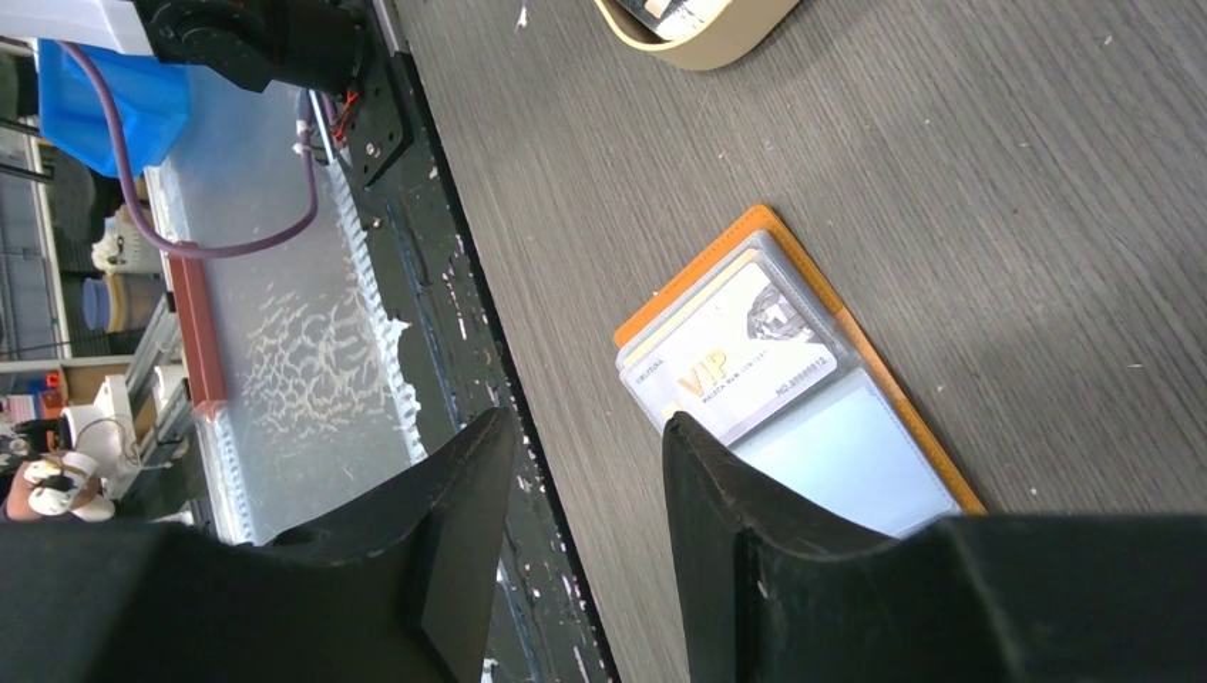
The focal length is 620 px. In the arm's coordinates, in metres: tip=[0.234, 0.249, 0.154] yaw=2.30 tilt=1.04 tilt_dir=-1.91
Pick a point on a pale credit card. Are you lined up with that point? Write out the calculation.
Pale credit card: pixel (726, 369)
Going straight down, the gripper lands at: (788, 390)
Error right in the picture ≈ -0.027 m
Error up in the picture ≈ 0.008 m
Picture right, in the arm's axes = (cos(yaw), sin(yaw)) = (cos(2.30), sin(2.30)) = (-0.666, 0.746)
Picture up, in the arm's axes = (-sin(yaw), cos(yaw)) = (-0.746, -0.666)
Move = error right · picture right + error up · picture up = -0.027 · (-0.666, 0.746) + 0.008 · (-0.746, -0.666) = (0.012, -0.025) m
New position = tip + move = (0.234, 0.249) + (0.012, -0.025) = (0.246, 0.224) m
Distance to move = √(0.012² + (-0.025)²) = 0.028 m
Lined up (within 0.02 m)? 0.028 ≥ 0.02, so no
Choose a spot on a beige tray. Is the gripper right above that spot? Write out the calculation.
Beige tray: pixel (726, 46)
Going straight down, the gripper lands at: (788, 390)
Error right in the picture ≈ -0.023 m
Error up in the picture ≈ 0.142 m
Picture right, in the arm's axes = (cos(yaw), sin(yaw)) = (cos(2.30), sin(2.30)) = (-0.666, 0.746)
Picture up, in the arm's axes = (-sin(yaw), cos(yaw)) = (-0.746, -0.666)
Move = error right · picture right + error up · picture up = -0.023 · (-0.666, 0.746) + 0.142 · (-0.746, -0.666) = (-0.091, -0.112) m
New position = tip + move = (0.234, 0.249) + (-0.091, -0.112) = (0.143, 0.137) m
Distance to move = √((-0.091)² + (-0.112)²) = 0.144 m
Lined up (within 0.02 m)? 0.144 ≥ 0.02, so no
